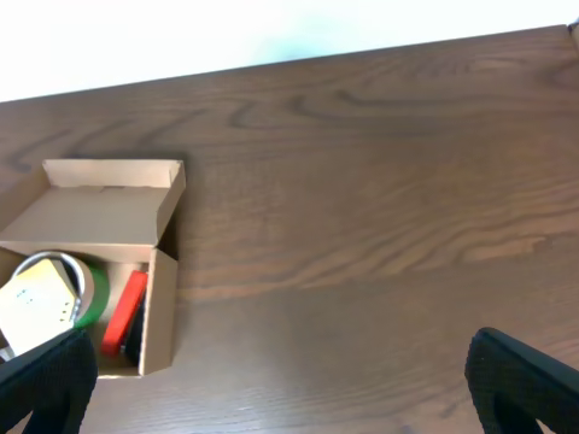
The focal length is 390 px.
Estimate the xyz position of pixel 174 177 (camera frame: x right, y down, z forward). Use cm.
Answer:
(-15.1, -5.1, 51.0)

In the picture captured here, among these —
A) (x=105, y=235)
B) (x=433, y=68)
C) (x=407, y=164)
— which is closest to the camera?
(x=105, y=235)

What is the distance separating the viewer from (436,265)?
1.742 ft

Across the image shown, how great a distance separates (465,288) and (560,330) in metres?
0.128

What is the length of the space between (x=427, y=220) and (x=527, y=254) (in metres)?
0.140

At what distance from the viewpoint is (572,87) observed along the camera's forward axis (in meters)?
0.612

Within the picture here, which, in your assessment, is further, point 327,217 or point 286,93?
point 286,93

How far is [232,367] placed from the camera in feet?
1.616

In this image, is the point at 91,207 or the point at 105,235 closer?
the point at 105,235

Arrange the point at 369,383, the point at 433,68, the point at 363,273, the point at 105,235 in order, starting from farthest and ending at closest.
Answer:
the point at 433,68 → the point at 363,273 → the point at 369,383 → the point at 105,235

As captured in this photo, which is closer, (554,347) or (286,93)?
(554,347)

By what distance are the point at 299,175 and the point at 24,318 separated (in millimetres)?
376

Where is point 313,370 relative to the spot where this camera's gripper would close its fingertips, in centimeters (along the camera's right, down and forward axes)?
(3.2, 15.9, 39.7)

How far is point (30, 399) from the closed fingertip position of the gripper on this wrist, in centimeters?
5.1

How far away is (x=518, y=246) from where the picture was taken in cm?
54.0

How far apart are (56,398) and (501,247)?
0.570 m

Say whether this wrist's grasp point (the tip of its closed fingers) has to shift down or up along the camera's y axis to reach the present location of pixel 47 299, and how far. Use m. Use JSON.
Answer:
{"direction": "down", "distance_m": 0.055}

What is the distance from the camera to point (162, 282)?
453mm

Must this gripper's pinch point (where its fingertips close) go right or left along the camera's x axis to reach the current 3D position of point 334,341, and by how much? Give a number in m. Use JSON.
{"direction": "right", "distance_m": 0.060}

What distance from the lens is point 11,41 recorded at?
1.615ft

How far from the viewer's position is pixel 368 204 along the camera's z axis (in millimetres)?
554

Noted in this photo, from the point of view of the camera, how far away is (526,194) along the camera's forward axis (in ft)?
1.841

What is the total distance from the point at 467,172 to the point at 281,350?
361mm

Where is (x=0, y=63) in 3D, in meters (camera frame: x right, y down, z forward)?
(-0.400, -0.213, 0.524)

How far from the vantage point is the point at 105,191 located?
1.780 ft

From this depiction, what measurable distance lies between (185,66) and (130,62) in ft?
0.257

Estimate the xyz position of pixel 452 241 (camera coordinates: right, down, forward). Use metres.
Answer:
(0.224, 0.034, 0.541)
